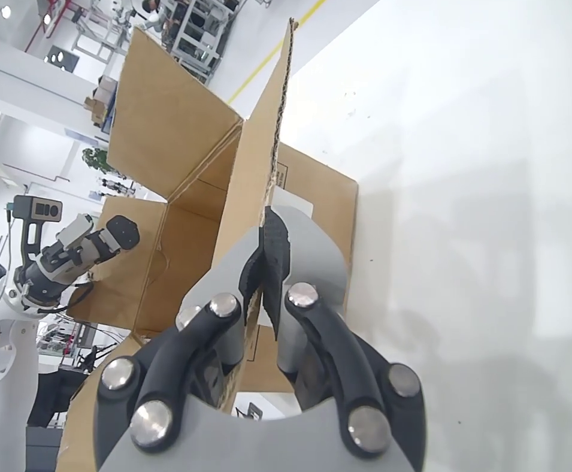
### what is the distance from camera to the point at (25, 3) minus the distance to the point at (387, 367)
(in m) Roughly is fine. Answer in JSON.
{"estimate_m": 5.02}

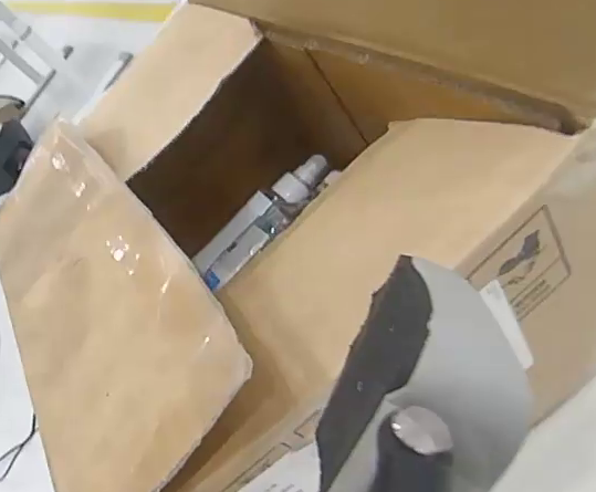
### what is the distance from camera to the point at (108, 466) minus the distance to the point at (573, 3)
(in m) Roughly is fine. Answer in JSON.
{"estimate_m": 0.03}

